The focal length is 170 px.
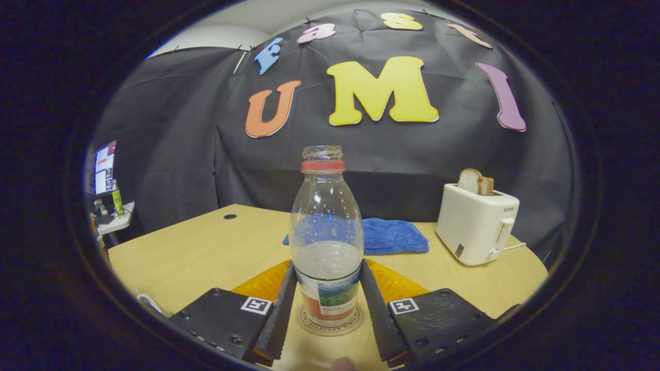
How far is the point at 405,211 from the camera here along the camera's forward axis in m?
0.49

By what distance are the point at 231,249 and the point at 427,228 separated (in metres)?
0.56

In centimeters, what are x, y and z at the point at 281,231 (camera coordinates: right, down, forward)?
(-14.9, 14.1, 46.2)

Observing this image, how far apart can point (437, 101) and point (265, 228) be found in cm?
70.7

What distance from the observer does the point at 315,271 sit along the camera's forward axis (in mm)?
102

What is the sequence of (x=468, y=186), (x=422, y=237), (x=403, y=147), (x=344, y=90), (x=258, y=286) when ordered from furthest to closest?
(x=344, y=90), (x=403, y=147), (x=422, y=237), (x=468, y=186), (x=258, y=286)

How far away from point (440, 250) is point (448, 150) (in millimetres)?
313

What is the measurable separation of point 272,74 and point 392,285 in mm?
1071

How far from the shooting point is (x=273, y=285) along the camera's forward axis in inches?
3.49

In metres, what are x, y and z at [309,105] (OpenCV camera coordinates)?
(-0.089, -0.378, 0.569)

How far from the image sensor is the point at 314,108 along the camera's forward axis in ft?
1.84

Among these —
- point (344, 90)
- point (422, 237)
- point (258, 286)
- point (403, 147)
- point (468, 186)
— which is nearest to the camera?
point (258, 286)

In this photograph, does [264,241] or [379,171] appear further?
[379,171]

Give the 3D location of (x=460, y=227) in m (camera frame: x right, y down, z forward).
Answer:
(0.283, 0.094, 0.273)

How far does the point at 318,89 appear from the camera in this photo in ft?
1.80

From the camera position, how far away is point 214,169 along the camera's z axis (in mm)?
897

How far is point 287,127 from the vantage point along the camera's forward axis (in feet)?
2.02

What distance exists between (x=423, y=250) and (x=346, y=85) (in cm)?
63.6

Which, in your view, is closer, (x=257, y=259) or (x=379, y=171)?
(x=257, y=259)

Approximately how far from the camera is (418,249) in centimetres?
32.4

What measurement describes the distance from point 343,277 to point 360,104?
557mm

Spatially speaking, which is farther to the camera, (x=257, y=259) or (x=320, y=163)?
(x=257, y=259)

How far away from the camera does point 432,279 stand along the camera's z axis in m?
0.22
